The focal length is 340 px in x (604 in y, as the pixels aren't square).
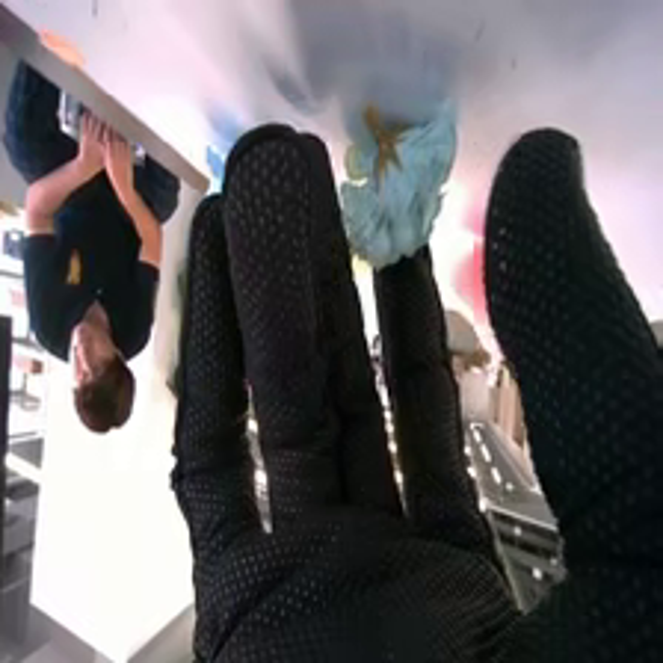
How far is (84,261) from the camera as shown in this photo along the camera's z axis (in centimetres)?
134.1

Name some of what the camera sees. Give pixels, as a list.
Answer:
- pale flower [404, 184]

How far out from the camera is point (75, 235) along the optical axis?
4.357 ft

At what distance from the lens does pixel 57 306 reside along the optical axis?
4.268 ft

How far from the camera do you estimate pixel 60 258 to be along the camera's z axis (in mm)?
1307

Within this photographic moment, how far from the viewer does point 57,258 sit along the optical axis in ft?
4.275
